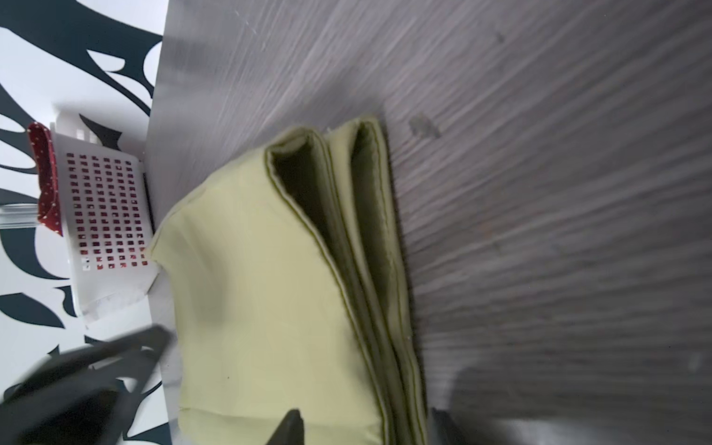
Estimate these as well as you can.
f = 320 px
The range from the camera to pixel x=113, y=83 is 0.45 m.
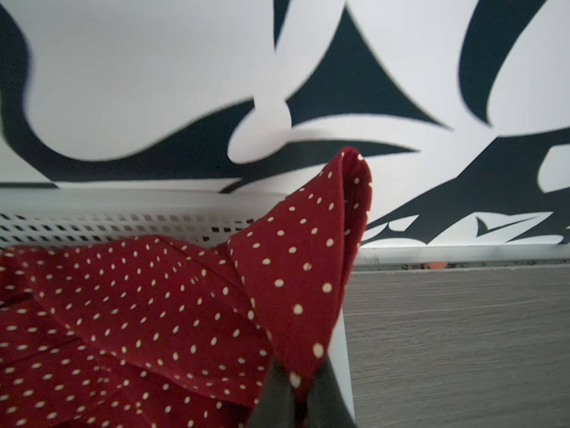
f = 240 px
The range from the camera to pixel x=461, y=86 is 0.13 m.
